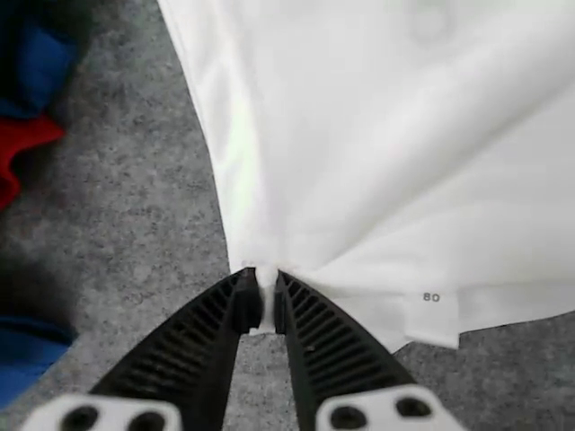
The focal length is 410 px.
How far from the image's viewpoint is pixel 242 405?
0.529 ft

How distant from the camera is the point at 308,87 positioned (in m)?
0.131

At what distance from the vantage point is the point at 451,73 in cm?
12.6

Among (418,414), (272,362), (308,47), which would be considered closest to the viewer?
(418,414)

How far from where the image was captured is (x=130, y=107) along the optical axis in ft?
0.449

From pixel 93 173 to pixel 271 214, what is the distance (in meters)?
0.064

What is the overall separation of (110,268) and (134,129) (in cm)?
5.2

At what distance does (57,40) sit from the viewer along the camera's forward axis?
0.122 metres

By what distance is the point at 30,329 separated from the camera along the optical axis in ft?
0.489

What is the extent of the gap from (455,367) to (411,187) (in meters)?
0.072

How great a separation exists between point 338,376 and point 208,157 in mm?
83

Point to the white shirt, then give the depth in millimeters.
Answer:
(386, 162), 129 millimeters

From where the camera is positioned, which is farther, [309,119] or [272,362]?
[272,362]

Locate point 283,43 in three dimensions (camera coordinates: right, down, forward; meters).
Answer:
(0.002, -0.053, 0.128)

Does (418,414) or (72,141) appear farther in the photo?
(72,141)

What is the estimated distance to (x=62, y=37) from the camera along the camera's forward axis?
128 millimetres

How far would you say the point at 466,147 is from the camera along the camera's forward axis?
12.9 cm

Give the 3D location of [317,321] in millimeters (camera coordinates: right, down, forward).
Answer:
(10, 28, 103)
